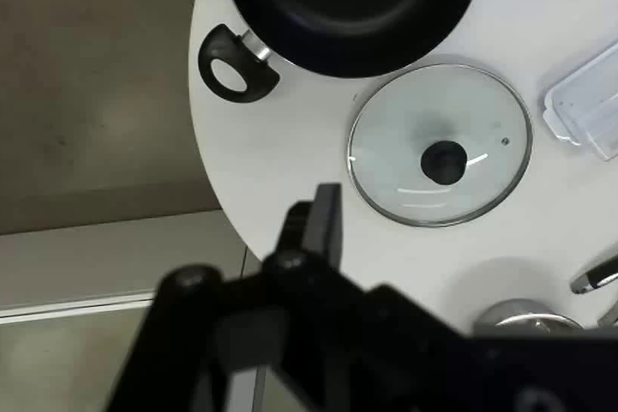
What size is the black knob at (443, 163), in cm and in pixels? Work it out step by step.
Real size ≈ 5.6 cm
Endpoints: (429, 177), (461, 146)
Size in the image = sqrt((461 - 429)^2 + (177 - 146)^2) = 45 px
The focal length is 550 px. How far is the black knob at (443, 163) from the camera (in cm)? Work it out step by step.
Distance = focal length * real size / size in the image = 550 * 5.6 / 45 = 68.4 cm
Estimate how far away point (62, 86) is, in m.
1.384
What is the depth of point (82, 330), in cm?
127.3
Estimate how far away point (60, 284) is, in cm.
139.7
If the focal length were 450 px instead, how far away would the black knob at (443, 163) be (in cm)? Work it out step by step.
Distance = focal length * real size / size in the image = 450 * 5.6 / 45 = 56.0 cm
